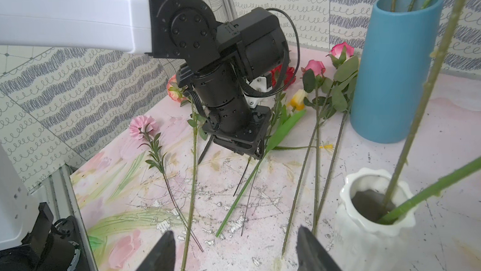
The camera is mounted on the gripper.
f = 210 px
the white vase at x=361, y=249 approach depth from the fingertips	0.05 m
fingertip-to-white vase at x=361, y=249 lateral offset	right: 0.11 m
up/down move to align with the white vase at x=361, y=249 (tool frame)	down: 0.08 m
